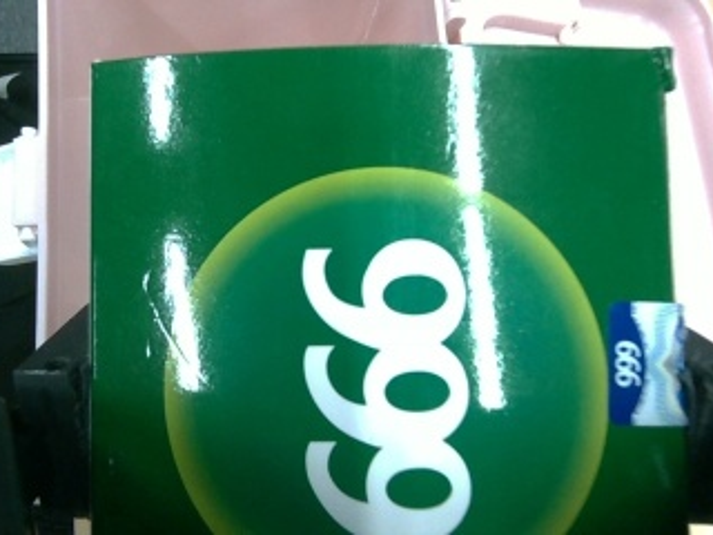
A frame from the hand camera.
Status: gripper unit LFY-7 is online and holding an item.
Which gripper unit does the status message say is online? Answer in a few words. Unit LFY-7
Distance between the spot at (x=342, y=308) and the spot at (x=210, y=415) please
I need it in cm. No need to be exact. Approximately 2 centimeters.
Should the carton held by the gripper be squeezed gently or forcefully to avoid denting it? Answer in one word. Gently
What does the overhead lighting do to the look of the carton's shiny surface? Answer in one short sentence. It leaves bright white streaks of glare on the surface.
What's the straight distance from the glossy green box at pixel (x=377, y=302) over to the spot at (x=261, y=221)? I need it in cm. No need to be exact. Roughly 2 centimeters.
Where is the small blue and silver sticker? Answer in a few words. On the package's right edge
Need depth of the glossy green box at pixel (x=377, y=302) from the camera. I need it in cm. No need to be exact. Close to 6 centimeters.
